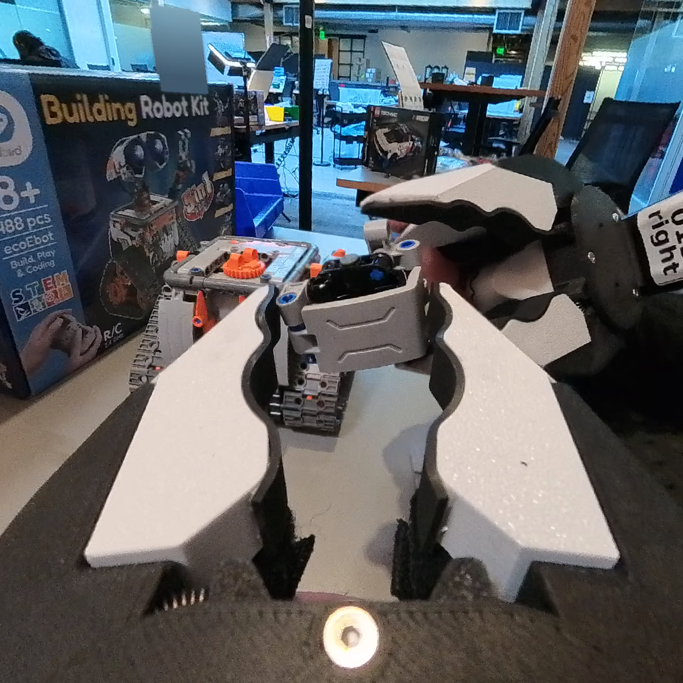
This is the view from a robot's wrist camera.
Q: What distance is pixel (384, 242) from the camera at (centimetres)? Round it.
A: 13 cm
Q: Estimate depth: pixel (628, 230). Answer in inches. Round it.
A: 9 in
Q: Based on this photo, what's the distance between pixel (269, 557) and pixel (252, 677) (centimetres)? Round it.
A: 20 cm
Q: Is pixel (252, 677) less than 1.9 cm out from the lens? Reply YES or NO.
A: NO
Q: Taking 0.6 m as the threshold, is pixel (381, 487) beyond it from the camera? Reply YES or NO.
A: NO
